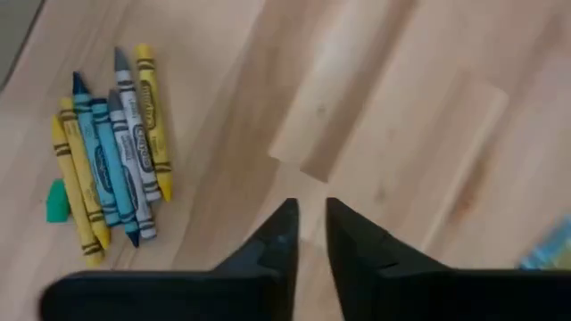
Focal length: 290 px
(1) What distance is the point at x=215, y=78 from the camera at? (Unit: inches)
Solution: Approximately 6.9 inches.
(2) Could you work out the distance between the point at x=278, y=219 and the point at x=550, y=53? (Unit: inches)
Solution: Approximately 9.4 inches.
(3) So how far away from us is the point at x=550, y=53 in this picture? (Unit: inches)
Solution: Approximately 7.9 inches.
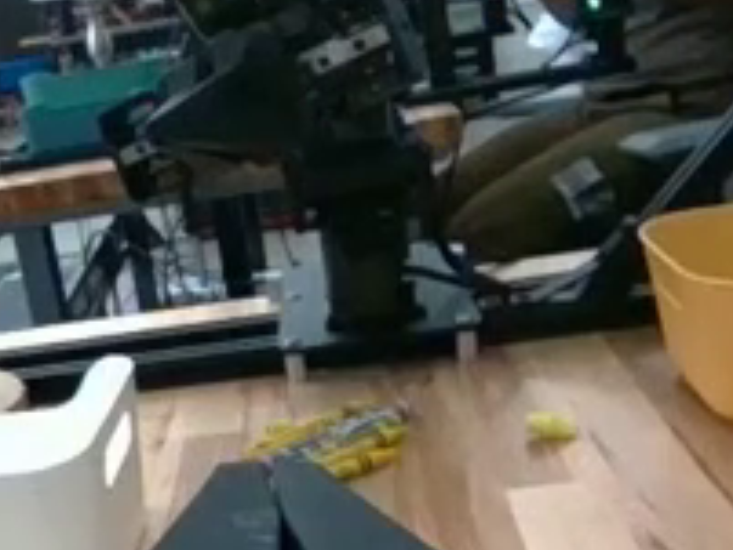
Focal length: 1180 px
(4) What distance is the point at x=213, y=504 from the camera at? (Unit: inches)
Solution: Approximately 3.7 inches.
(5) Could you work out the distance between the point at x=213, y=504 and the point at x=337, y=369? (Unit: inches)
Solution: Approximately 26.5 inches.
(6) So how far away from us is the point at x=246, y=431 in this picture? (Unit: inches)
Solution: Approximately 26.9 inches.
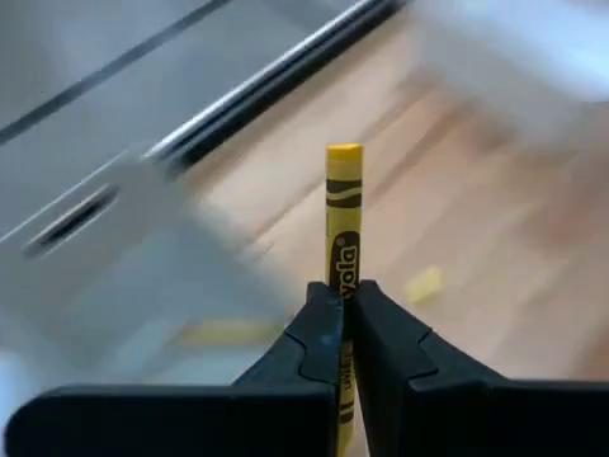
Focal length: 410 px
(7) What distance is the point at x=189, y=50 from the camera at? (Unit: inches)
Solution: Approximately 67.3 inches.
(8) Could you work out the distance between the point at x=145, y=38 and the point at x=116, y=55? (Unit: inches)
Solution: Approximately 5.6 inches.
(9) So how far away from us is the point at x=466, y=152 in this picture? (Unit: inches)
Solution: Approximately 14.2 inches.
